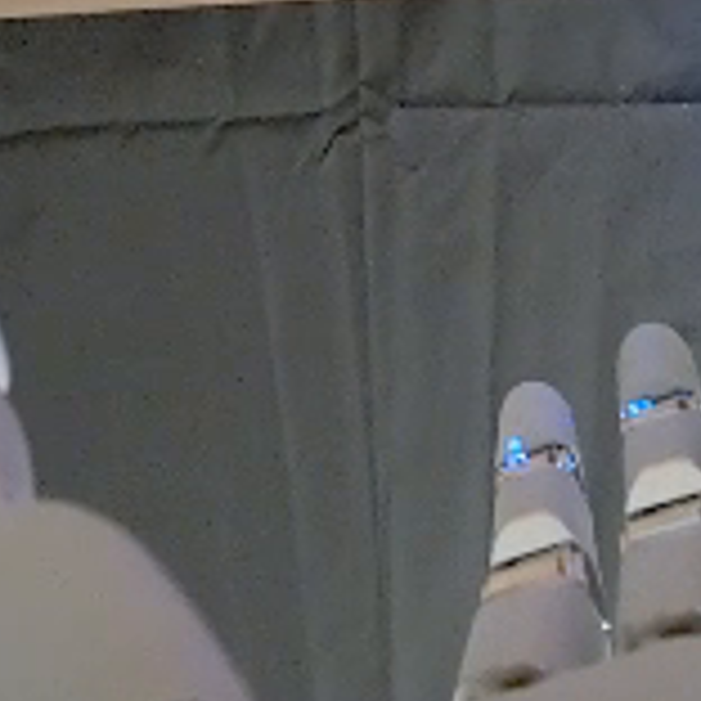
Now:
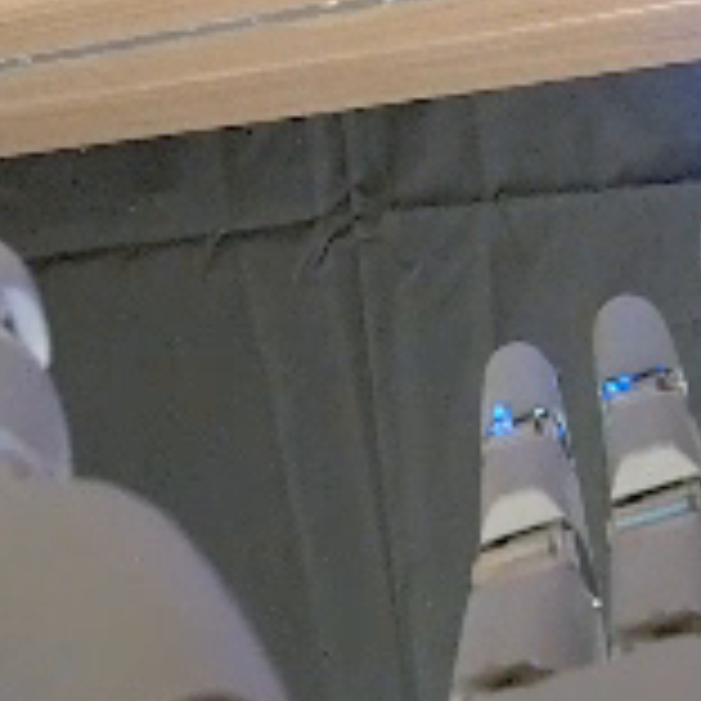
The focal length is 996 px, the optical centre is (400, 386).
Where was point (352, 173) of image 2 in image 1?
[361, 66]
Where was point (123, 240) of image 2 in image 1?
[121, 118]
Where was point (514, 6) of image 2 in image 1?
out of view
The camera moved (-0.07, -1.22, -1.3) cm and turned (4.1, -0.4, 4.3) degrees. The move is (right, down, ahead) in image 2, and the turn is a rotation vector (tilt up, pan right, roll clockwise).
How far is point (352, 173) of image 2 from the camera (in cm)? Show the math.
Same point in image 1: (361, 66)
Lens distortion: small, but non-square pixels can throw off triangulation
Estimated depth ≈ 78.2 cm
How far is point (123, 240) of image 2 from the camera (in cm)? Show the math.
Same point in image 1: (121, 118)
Lens distortion: small, but non-square pixels can throw off triangulation
Estimated depth ≈ 86.0 cm
